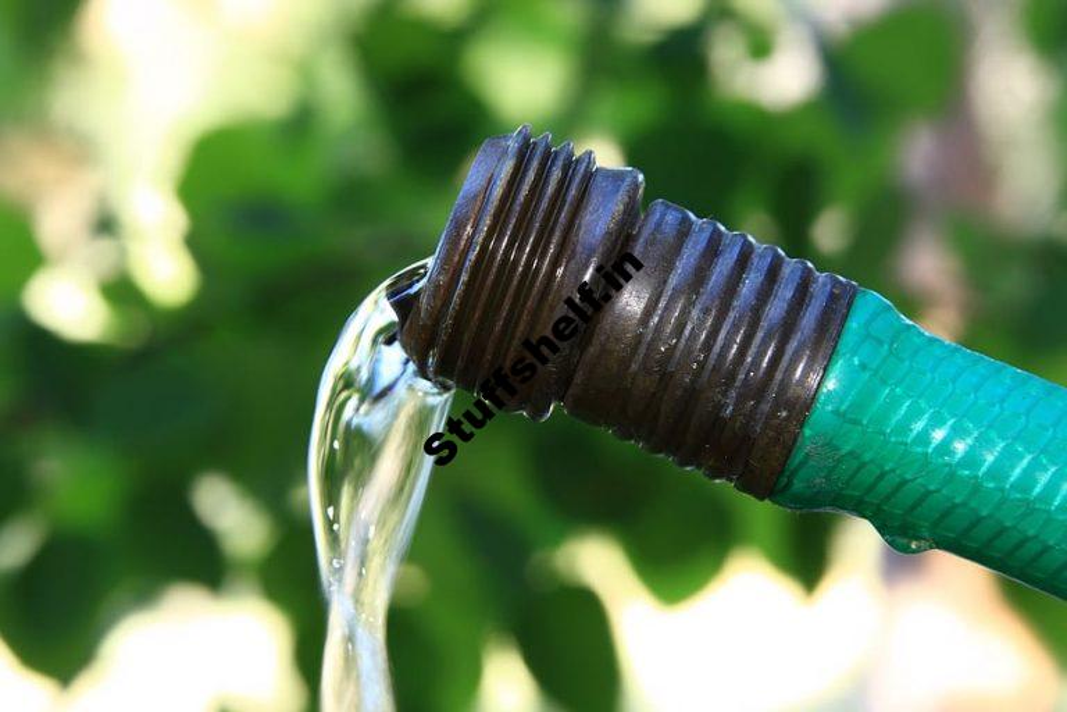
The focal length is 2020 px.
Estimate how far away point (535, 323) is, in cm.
21.8
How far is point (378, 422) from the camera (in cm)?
27.8
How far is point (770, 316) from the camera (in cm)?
22.3
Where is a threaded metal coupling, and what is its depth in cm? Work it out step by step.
Location: (643, 323)
Edges: (443, 235), (814, 390)
Size in the image = sqrt((814 - 443)^2 + (390 - 235)^2) = 402 px
True size ≈ 4.4 cm
Distance = focal length * true size / size in the image = 2020 * 4.4 / 402 = 22.1 cm
